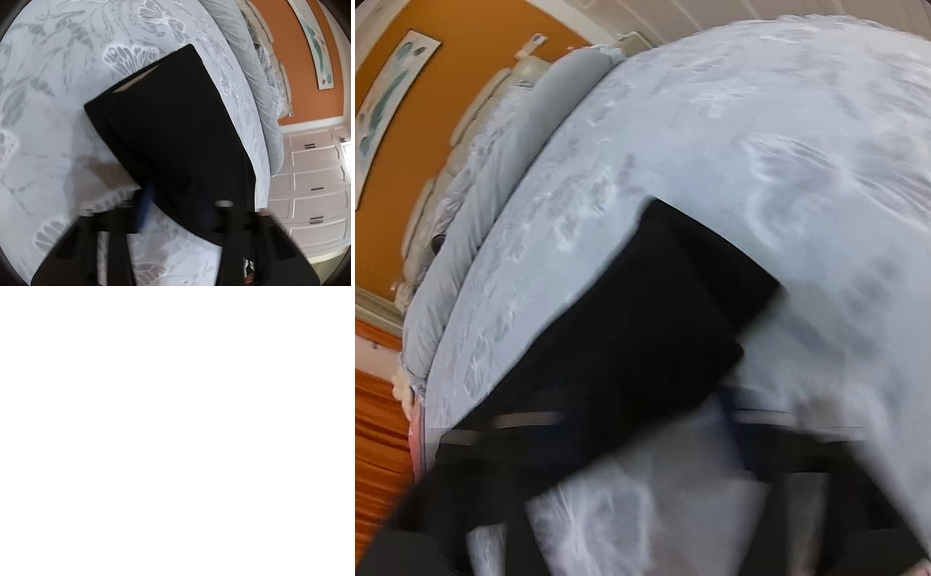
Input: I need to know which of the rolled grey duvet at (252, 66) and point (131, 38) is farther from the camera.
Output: The rolled grey duvet at (252, 66)
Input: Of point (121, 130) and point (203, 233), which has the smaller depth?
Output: Point (121, 130)
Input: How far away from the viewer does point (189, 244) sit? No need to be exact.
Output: 16 centimeters
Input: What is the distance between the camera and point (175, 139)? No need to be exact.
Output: 14 centimeters
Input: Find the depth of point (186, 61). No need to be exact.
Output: 18 centimeters
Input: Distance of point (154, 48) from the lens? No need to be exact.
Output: 15 centimeters
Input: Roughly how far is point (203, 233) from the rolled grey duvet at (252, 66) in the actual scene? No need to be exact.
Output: 90 centimeters
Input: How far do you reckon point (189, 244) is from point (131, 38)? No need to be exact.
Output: 30 centimeters
